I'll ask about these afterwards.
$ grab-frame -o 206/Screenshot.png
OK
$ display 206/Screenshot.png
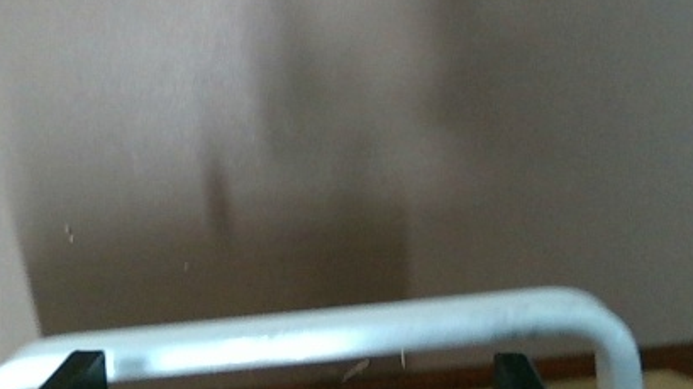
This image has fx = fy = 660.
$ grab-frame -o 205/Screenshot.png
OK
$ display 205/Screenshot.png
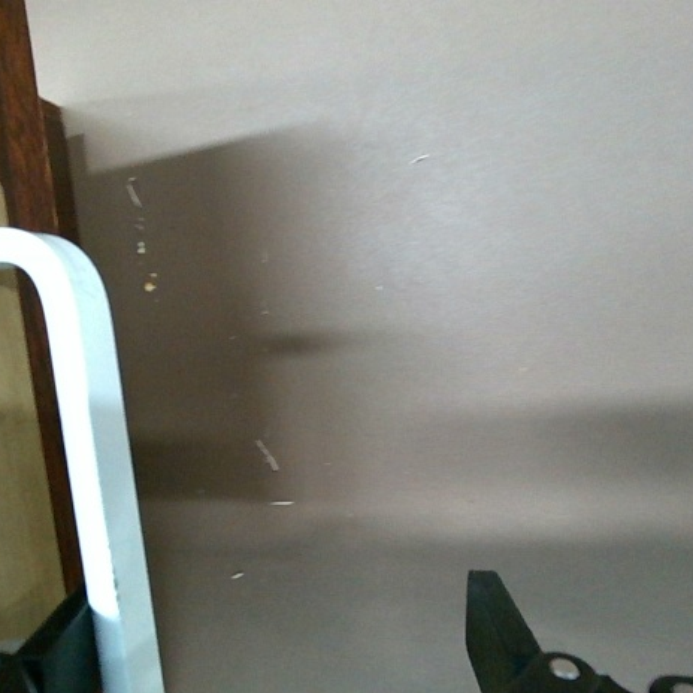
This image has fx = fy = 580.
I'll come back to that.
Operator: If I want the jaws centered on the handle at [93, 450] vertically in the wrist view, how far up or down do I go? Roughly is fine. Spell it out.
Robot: Up by five centimetres.
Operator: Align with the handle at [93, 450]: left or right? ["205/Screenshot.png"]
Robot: Left.
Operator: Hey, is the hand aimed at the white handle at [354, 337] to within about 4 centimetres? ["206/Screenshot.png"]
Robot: Yes.
